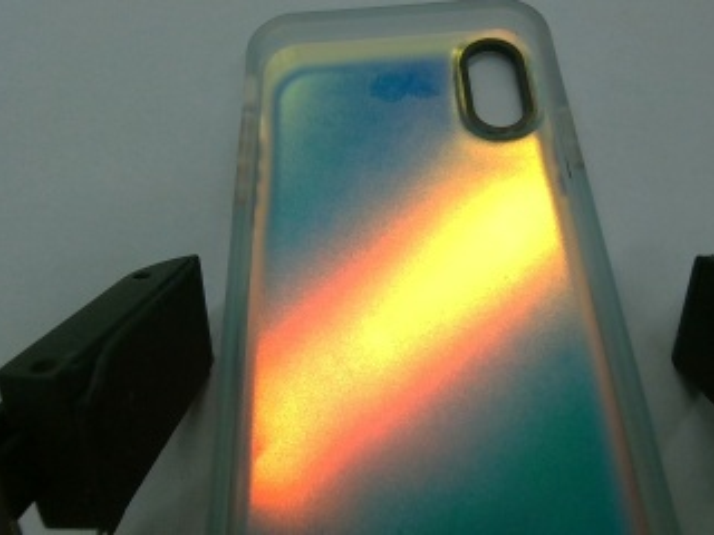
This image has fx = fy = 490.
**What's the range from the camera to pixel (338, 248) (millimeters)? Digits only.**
106

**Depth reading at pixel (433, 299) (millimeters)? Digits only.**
100

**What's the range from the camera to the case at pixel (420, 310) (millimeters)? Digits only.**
99

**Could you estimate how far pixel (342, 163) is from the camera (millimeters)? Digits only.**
116

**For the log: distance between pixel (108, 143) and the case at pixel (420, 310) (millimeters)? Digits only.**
88

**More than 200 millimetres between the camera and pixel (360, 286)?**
No.

